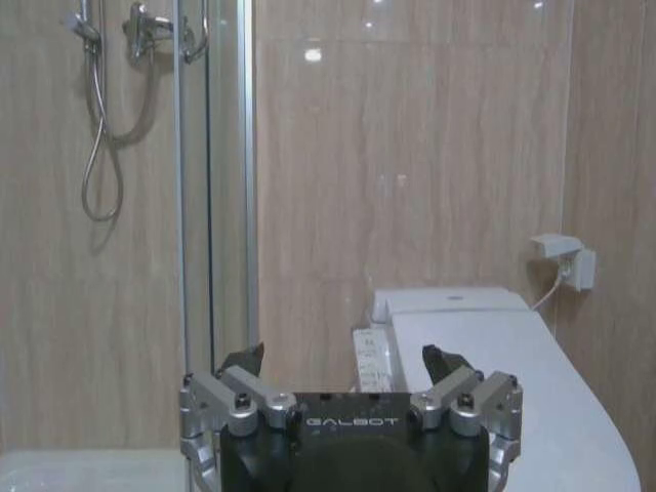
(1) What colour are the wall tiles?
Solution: Beige with light brown streaks
(2) What distance separates point (101, 110) from the camera in cm? Tell me briefly.
Solution: It's 102.9 centimetres away.
(3) is point (284, 350) more distant from the lens than point (443, 391)
True or false?
Solution: True
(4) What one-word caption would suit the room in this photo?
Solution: Bathroom
(5) How far back from the lens is point (133, 69) in cm? Tell me briefly.
Solution: Point (133, 69) sits about 104.1 centimetres away.
(6) For this image, determine the depth of the point located at (548, 410). Give it in cm. Tell me briefly.
Solution: The point located at (548, 410) sits about 60.9 centimetres away.
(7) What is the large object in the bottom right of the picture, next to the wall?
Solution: It is a toilet with its lid closed.
